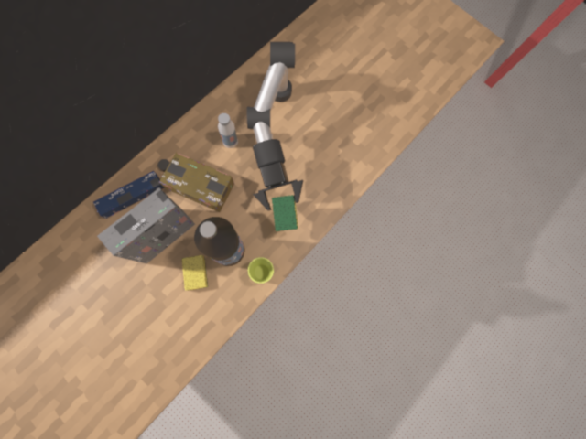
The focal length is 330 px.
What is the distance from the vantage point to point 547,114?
212.1 centimetres

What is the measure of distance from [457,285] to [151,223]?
169.6 cm

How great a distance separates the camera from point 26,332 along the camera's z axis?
0.851 m

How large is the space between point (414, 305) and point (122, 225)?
61.56 inches

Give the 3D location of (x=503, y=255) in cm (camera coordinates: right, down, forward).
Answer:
(121.2, 20.9, 189.3)

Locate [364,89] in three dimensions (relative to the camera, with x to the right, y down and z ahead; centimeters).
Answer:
(23.5, -42.6, 107.1)

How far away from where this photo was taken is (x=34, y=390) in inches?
32.39

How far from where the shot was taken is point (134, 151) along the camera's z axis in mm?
1334

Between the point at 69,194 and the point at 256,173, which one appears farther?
the point at 69,194

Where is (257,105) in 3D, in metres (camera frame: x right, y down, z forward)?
(-0.090, -0.290, 0.835)

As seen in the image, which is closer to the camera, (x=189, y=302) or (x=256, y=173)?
(x=189, y=302)

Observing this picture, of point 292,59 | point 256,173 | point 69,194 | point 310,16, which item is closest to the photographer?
point 292,59

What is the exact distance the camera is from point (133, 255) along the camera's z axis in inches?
31.26

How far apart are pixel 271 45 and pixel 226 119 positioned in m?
0.214

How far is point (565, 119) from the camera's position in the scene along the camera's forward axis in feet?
6.960

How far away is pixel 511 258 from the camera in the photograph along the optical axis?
1892mm

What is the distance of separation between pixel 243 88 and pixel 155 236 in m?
0.551

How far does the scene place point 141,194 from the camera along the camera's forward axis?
915mm

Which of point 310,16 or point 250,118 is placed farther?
point 310,16

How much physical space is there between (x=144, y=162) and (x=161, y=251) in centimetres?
27.6

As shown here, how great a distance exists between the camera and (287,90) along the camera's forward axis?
1.015 metres

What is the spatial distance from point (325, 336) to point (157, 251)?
1131 millimetres

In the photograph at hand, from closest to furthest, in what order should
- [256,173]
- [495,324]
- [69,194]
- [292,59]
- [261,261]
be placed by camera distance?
[292,59]
[261,261]
[256,173]
[69,194]
[495,324]
